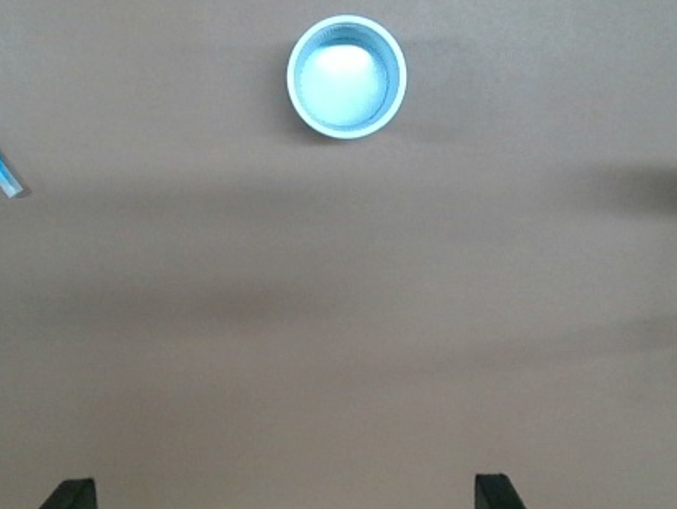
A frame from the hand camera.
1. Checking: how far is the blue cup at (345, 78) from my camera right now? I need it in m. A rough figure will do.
~0.55 meters
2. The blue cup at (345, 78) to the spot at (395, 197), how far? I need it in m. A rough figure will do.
~0.12 meters
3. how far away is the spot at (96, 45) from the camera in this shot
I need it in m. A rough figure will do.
~0.56 meters
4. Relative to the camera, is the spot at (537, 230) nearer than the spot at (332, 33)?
no
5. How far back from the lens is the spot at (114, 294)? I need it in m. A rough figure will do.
~0.62 meters
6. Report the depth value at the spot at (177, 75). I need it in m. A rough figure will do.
~0.57 meters
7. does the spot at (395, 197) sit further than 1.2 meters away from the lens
no
